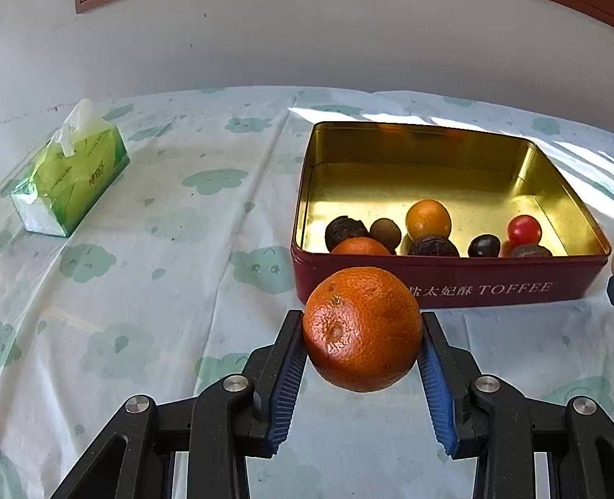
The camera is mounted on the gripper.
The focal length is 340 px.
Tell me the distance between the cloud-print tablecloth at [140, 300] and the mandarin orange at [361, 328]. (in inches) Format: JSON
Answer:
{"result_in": 7.8}
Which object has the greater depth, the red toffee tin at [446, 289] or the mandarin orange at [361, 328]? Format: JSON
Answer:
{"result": "red toffee tin"}
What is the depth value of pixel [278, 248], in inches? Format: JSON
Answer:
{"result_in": 10.3}
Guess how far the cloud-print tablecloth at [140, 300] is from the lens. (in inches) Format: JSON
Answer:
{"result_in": 9.1}
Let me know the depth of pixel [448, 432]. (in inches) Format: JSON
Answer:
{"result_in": 2.6}
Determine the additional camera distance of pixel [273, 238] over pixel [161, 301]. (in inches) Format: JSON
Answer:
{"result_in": 1.6}
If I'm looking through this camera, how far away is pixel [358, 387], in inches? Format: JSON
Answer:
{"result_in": 3.9}
